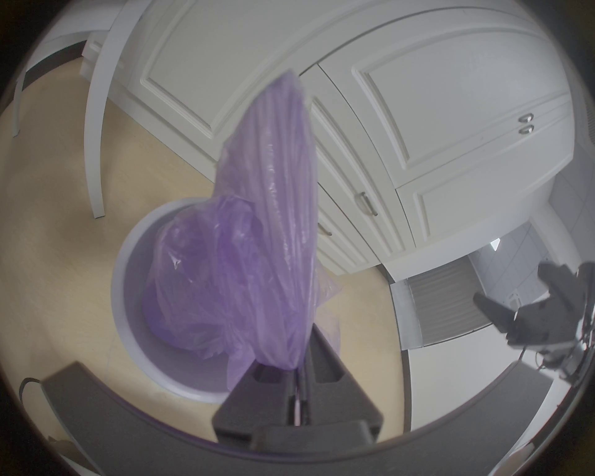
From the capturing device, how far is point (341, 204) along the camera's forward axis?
0.502m

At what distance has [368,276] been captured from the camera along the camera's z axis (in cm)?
141.9

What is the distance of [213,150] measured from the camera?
38.7 cm

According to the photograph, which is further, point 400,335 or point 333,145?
point 400,335

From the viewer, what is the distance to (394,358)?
1254 millimetres

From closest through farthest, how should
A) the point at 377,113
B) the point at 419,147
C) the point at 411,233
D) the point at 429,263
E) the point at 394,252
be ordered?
the point at 377,113, the point at 419,147, the point at 411,233, the point at 394,252, the point at 429,263

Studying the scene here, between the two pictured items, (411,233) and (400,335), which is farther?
(400,335)

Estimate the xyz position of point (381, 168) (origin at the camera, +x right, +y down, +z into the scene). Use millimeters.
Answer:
(231, -196, 391)

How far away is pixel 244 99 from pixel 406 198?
539mm

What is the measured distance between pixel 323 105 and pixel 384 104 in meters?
0.140

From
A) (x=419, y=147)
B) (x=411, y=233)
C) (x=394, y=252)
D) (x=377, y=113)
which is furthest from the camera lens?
(x=394, y=252)

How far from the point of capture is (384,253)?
0.680m

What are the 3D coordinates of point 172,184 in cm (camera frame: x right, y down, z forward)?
(-34.9, -15.3, 36.5)

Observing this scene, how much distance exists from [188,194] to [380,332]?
1562mm

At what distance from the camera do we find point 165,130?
329mm

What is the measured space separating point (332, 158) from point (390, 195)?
8.74 inches

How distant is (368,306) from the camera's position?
114.5cm

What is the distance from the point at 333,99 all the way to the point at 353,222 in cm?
39.4

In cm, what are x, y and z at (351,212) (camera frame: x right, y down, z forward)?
(18.3, -8.9, 52.6)

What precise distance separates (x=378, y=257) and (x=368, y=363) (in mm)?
709

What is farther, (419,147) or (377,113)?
(419,147)

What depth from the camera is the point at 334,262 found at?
0.776 m

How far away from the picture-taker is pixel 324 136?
0.347 metres
